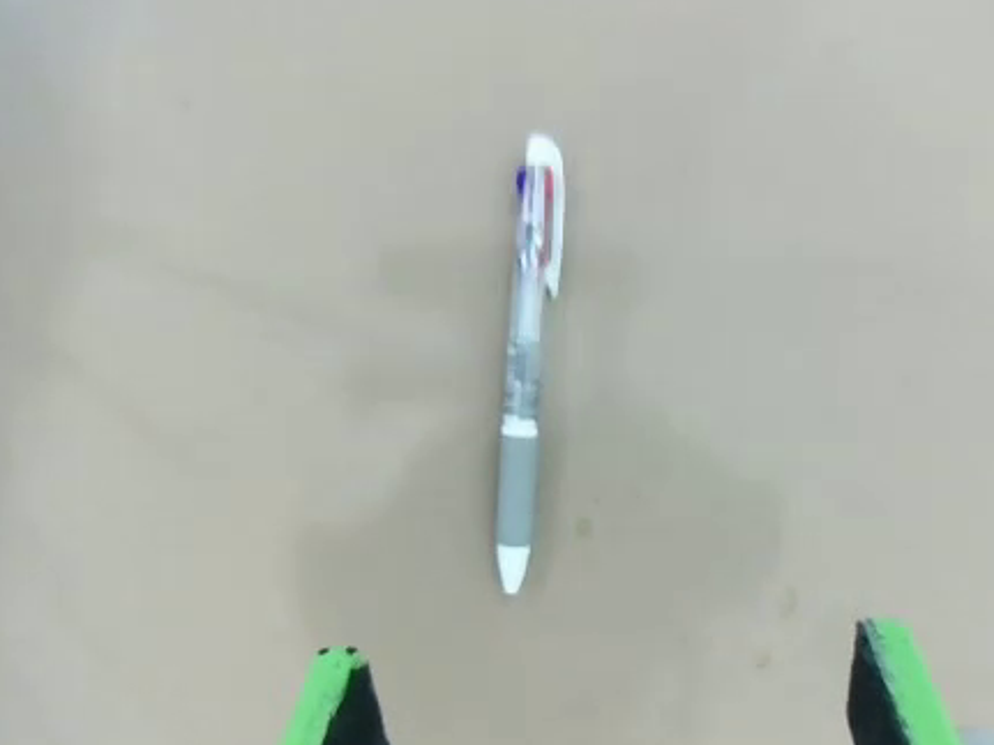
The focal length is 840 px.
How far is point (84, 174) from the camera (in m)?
0.222
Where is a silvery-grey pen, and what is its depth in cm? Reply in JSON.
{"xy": [540, 183], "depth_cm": 23.9}
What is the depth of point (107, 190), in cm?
22.4
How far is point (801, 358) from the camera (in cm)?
26.8
